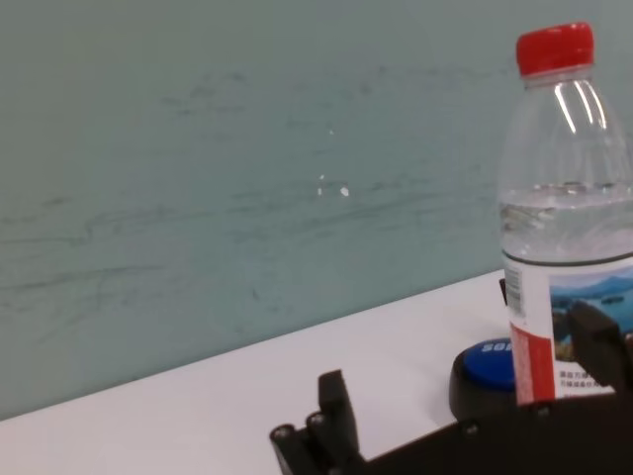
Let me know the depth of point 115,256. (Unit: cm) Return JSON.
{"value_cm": 49.4}
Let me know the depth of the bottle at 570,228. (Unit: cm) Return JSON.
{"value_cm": 25.9}
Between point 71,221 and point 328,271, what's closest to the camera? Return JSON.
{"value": "point 71,221"}
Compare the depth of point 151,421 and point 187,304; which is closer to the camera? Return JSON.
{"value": "point 151,421"}
